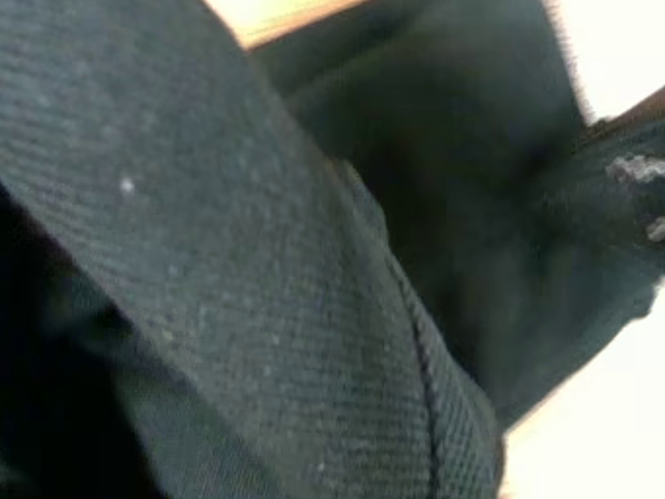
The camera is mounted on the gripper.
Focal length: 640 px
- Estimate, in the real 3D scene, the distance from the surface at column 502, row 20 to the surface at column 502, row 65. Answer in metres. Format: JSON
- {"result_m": 0.017}
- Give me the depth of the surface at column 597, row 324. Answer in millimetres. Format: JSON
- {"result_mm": 251}
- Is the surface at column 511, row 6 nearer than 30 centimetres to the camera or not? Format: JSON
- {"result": true}
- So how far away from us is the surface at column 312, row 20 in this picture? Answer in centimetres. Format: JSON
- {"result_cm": 22.0}
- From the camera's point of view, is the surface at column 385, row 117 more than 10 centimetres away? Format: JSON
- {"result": true}
